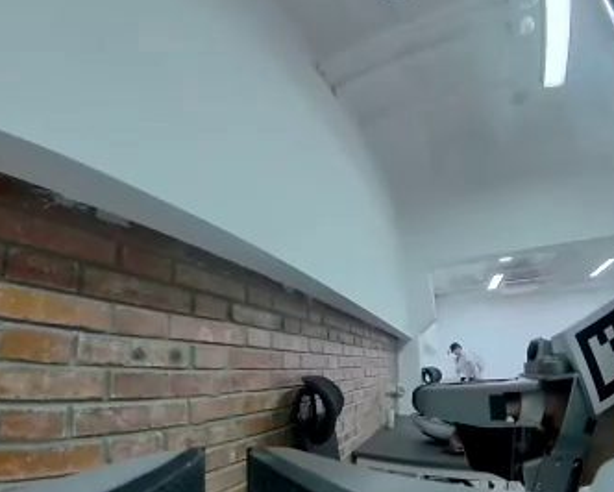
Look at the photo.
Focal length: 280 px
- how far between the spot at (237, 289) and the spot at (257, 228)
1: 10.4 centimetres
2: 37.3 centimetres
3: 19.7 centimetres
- 3
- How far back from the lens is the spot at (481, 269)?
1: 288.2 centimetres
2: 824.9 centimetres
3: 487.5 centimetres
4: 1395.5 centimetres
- 3
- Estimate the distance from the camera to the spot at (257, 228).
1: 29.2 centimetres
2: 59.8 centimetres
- 2
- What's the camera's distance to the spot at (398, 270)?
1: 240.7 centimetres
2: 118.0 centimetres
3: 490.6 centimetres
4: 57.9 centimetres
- 1
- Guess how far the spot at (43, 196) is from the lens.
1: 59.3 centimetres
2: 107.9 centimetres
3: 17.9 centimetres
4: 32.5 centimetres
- 4
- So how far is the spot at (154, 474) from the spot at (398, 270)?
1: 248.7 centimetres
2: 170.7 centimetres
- 1
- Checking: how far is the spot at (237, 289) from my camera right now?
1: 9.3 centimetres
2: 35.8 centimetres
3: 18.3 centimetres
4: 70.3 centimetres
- 4
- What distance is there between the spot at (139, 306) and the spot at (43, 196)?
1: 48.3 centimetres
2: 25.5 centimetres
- 2
